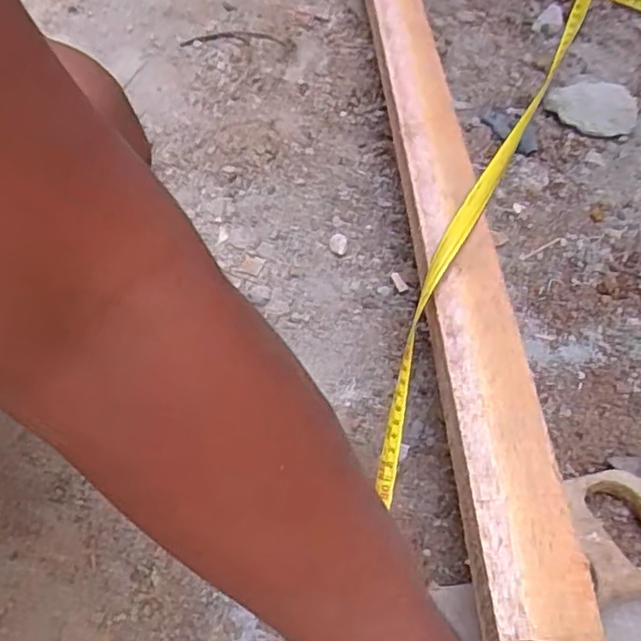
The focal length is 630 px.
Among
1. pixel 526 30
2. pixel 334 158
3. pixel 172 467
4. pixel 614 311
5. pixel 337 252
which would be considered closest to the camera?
pixel 172 467

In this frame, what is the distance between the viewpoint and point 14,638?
0.424m

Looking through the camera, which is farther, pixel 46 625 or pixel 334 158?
pixel 334 158

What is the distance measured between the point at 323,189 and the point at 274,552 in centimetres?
51.5

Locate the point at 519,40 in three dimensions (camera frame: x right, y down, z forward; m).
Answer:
(0.245, -0.343, 0.790)

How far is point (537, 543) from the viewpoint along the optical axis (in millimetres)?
346

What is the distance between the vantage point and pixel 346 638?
0.219 metres

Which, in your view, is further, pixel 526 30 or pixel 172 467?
pixel 526 30

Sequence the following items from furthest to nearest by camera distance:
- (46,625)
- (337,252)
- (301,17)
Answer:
(301,17), (337,252), (46,625)

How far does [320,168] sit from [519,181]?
0.689ft

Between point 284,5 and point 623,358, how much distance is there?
0.675 meters

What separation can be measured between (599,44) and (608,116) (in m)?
0.149

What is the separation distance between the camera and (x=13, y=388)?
6.56 inches

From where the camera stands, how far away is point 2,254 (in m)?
0.142

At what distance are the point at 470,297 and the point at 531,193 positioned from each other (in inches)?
9.49

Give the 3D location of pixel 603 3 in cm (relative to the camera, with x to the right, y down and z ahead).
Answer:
(35.7, -39.7, 80.9)

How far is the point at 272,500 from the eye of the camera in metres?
0.189

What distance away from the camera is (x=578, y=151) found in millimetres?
675

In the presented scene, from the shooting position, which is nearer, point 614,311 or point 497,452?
point 497,452

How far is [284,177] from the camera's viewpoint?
68.2cm

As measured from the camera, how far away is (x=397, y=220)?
0.633 metres

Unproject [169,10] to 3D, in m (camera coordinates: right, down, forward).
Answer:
(-0.204, -0.417, 0.882)

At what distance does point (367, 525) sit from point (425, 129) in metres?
0.456
